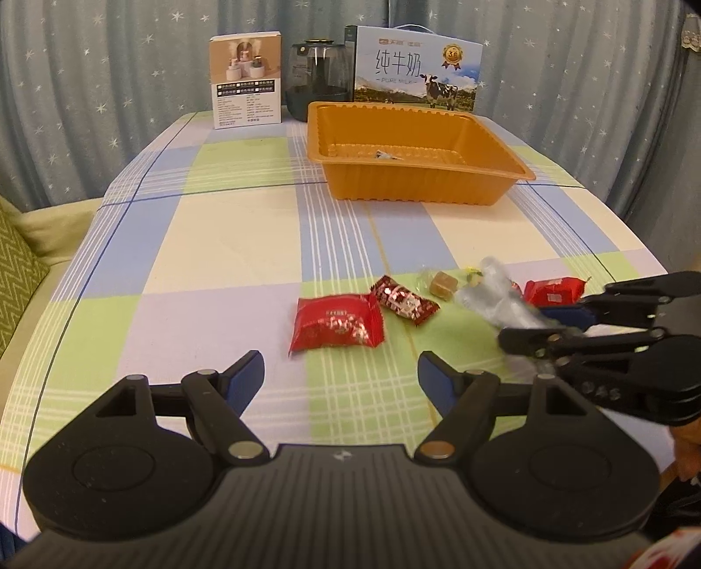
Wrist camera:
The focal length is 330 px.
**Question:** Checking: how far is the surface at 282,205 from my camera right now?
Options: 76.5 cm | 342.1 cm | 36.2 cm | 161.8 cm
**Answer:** 36.2 cm

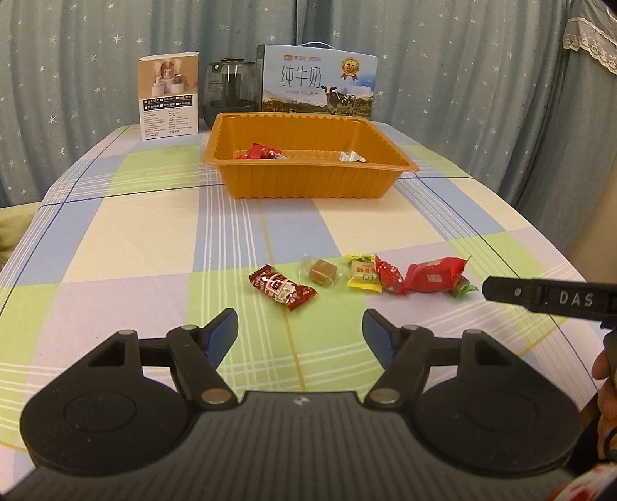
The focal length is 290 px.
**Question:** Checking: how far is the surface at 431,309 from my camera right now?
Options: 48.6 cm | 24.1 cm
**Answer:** 24.1 cm

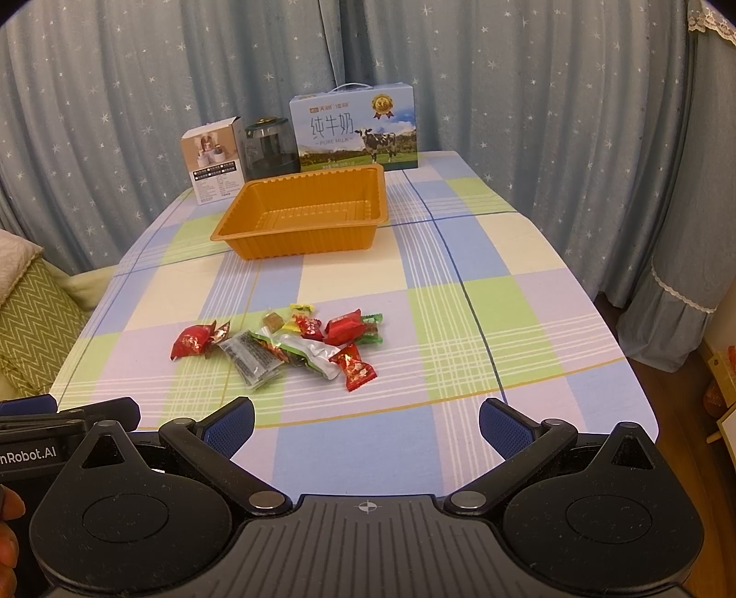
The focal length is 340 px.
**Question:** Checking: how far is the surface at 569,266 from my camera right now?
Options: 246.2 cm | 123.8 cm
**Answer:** 123.8 cm

